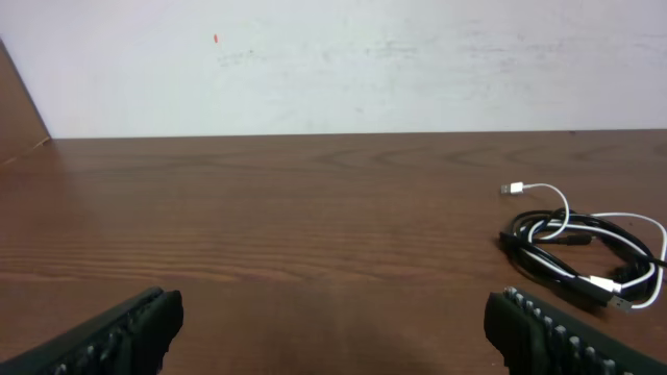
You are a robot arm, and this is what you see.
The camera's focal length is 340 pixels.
- closer: the spot at x=295, y=238 or the spot at x=595, y=178: the spot at x=295, y=238
- estimated 3D distance, the spot at x=206, y=95 to the spot at x=180, y=254: 331 millimeters
- camera-to-spot at x=362, y=258 distance: 344 millimeters
